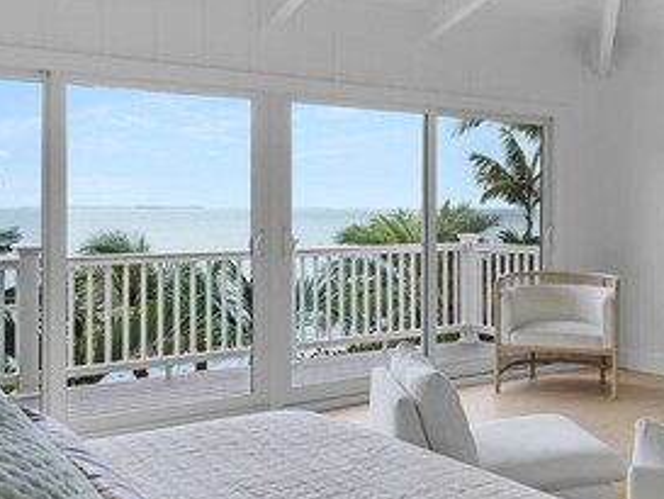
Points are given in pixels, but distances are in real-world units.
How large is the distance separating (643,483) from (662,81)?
460 cm

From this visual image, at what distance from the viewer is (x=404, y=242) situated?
20.6ft

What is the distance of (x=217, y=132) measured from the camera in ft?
16.1

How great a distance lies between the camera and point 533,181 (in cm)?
619

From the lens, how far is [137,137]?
4.73 meters

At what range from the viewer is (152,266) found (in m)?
5.47

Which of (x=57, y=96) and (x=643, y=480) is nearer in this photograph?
(x=643, y=480)

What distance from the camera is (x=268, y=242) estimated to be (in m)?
4.96

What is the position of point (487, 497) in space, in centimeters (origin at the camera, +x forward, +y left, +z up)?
(191, -37, -58)

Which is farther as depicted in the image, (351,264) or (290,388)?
(351,264)

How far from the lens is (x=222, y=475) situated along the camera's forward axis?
7.14ft

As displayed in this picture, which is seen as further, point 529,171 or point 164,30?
point 529,171

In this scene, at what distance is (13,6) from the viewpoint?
4160 mm

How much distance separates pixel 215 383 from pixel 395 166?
1.86 meters

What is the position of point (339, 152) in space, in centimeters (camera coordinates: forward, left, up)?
(539, -7, 65)

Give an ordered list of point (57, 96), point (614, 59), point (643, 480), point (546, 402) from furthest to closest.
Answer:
point (614, 59)
point (546, 402)
point (57, 96)
point (643, 480)

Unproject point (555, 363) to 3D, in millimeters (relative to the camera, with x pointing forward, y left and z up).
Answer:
(6058, -1708, -868)

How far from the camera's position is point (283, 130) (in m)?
4.92

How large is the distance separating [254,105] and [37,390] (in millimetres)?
1909

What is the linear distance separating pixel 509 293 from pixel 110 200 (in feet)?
8.47

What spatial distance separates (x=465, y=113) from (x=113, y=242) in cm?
244

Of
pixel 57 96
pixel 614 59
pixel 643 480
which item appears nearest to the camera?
pixel 643 480

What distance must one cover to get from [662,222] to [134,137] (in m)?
3.73
